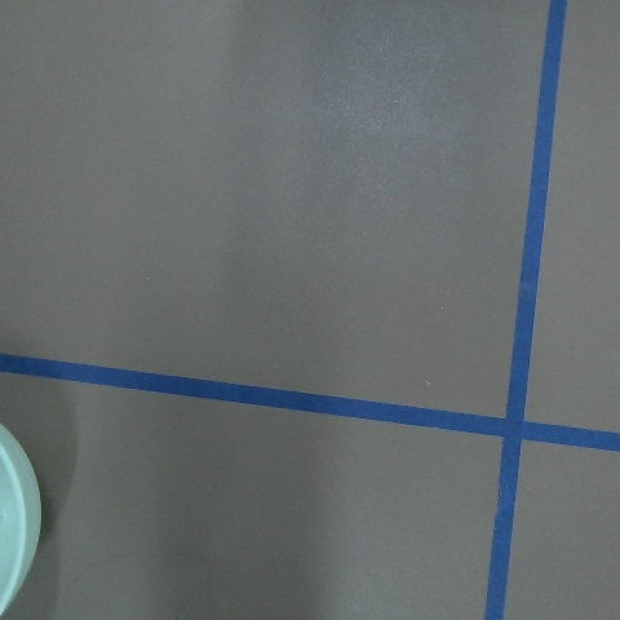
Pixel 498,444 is 0.000 m above the table.
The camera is 0.337 m above the table.
